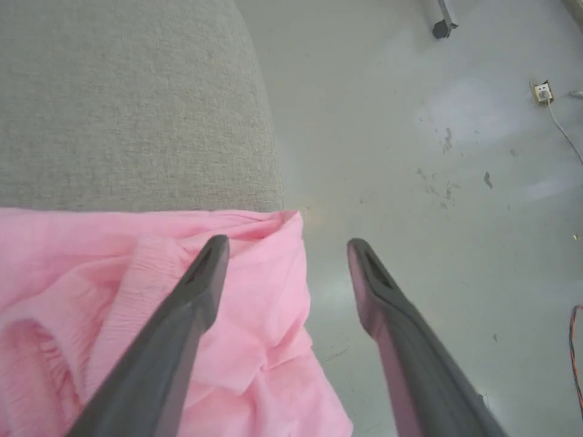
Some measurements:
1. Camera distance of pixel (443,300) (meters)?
Approximately 0.706 meters.
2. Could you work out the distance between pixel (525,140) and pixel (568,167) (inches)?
Approximately 9.6 inches.
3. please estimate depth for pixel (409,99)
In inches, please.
The depth is 31.9 inches.
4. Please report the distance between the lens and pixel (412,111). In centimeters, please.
I'd estimate 80.3 centimeters.
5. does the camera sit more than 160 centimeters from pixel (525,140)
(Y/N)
N
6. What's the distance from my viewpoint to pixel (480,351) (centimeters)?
71.8 centimeters, roughly.
